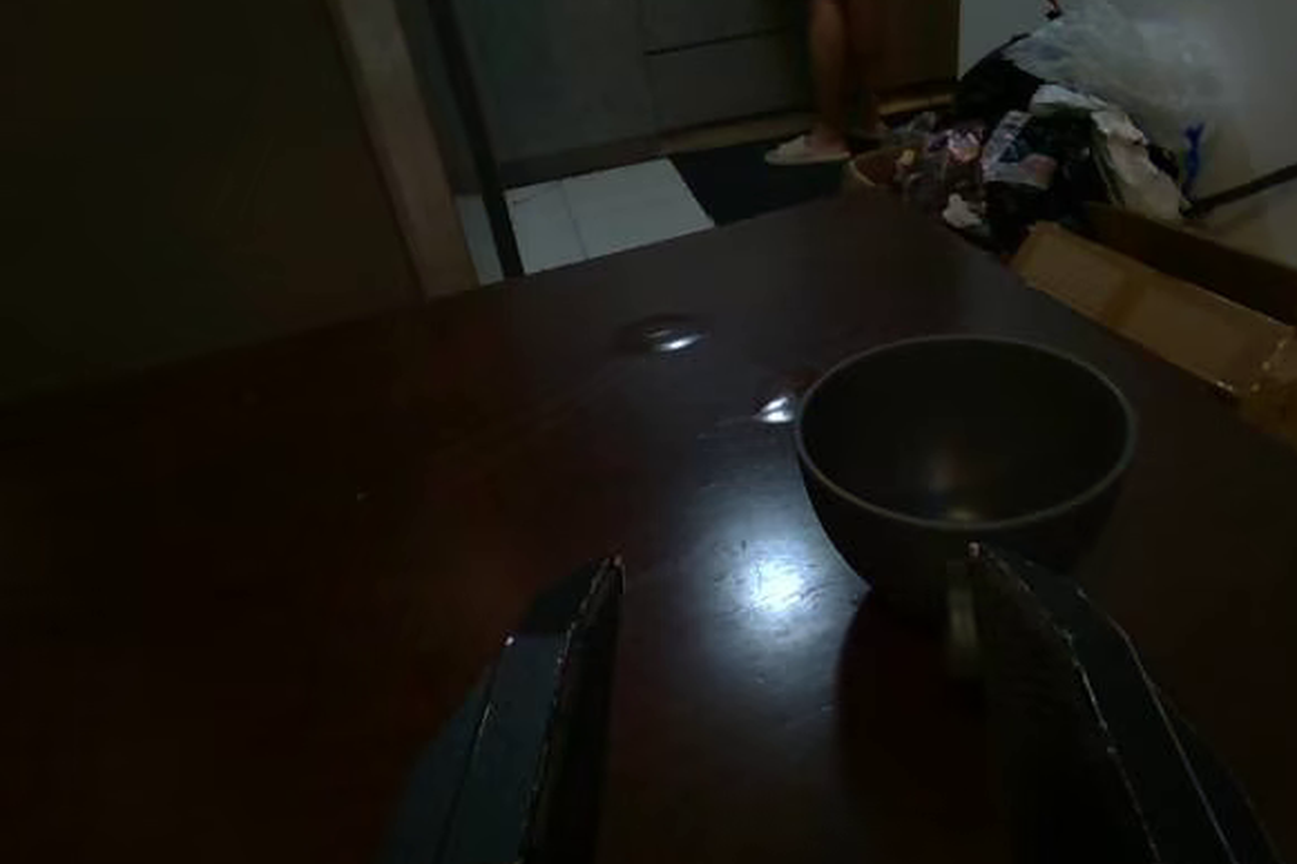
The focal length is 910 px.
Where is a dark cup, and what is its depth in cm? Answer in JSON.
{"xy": [945, 445], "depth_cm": 31.1}
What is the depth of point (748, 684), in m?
0.276
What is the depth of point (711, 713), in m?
0.269
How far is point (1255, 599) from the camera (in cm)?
27.7
